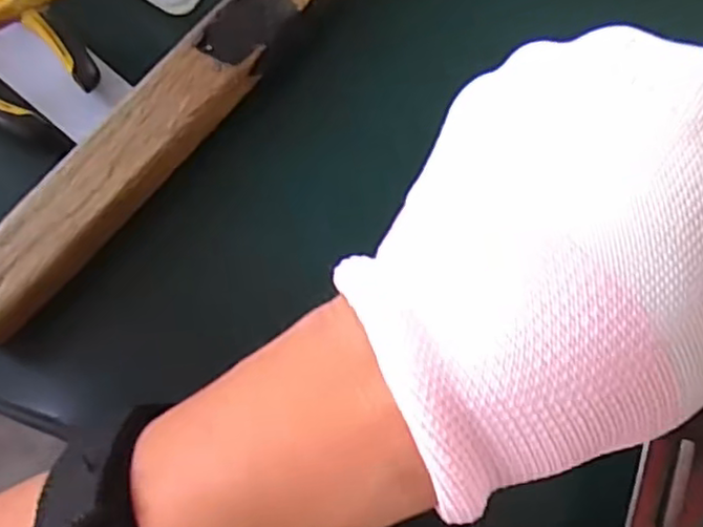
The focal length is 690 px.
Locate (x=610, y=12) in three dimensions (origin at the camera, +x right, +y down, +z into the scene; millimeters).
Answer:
(123, -118, 332)

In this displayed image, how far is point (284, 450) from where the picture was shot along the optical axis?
0.480 feet

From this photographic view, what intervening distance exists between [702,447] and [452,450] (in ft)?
0.487

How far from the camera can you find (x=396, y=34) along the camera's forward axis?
0.316 metres

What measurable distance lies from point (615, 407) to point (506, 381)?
2.3 cm

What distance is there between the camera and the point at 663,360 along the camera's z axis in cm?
13.4

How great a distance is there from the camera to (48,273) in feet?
0.839

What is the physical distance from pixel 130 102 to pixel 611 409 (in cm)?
21.1

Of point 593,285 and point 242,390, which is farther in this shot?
point 242,390

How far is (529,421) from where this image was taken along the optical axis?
13.6cm

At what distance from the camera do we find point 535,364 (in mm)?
134

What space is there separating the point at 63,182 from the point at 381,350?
17.1cm

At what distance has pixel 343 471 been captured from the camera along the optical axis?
14.2 cm

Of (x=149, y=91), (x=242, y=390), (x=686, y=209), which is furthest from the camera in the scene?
(x=149, y=91)

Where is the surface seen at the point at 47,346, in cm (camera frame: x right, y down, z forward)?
(-11.6, 3.3, 26.7)

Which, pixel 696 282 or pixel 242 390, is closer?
pixel 696 282

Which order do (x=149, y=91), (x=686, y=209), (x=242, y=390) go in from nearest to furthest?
(x=686, y=209) → (x=242, y=390) → (x=149, y=91)

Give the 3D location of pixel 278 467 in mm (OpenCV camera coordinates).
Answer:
(-15, 44, 145)

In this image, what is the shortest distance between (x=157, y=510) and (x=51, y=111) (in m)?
0.201

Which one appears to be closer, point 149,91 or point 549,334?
point 549,334

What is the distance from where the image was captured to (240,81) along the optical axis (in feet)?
0.915

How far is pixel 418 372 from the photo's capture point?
0.448ft

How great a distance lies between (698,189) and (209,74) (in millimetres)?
198
